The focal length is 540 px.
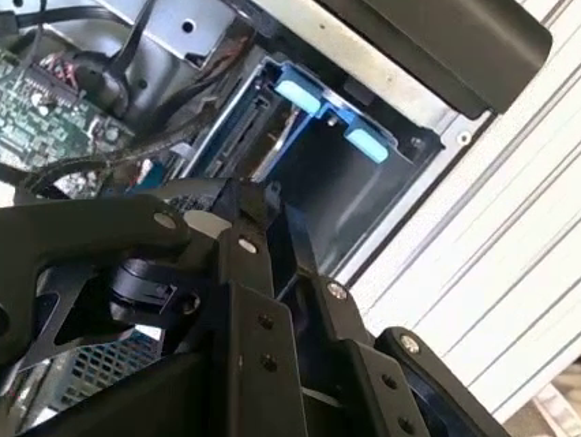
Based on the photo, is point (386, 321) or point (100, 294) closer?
point (100, 294)

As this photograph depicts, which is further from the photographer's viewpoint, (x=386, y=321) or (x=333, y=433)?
(x=386, y=321)

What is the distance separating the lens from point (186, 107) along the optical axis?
0.802ft

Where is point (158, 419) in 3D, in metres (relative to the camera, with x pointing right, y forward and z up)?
(-0.018, 0.070, -0.027)

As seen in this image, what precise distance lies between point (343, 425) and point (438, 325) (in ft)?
1.165

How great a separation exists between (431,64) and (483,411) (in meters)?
0.113

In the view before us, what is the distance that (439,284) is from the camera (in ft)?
1.340

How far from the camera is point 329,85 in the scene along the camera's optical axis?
19.1 cm

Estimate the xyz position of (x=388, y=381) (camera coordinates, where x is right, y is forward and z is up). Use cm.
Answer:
(1.7, 9.4, -2.8)

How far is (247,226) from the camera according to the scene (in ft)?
0.422

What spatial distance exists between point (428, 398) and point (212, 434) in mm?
53

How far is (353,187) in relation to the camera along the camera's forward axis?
24.9cm

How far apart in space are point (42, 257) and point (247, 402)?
38 millimetres

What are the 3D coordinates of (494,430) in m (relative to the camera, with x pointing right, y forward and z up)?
(0.037, 0.100, -0.039)

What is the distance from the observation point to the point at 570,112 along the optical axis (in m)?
0.369

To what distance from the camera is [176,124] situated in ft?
0.791

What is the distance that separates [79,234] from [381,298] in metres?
0.340

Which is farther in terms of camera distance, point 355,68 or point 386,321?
point 386,321

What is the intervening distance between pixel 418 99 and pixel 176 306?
11.4 cm

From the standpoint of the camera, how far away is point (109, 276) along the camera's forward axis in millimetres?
99

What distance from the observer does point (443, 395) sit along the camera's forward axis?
0.105 metres

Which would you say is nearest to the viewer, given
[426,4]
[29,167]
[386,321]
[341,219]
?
[426,4]

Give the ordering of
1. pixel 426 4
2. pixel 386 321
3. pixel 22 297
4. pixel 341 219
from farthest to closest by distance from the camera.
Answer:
pixel 386 321 > pixel 341 219 > pixel 426 4 > pixel 22 297
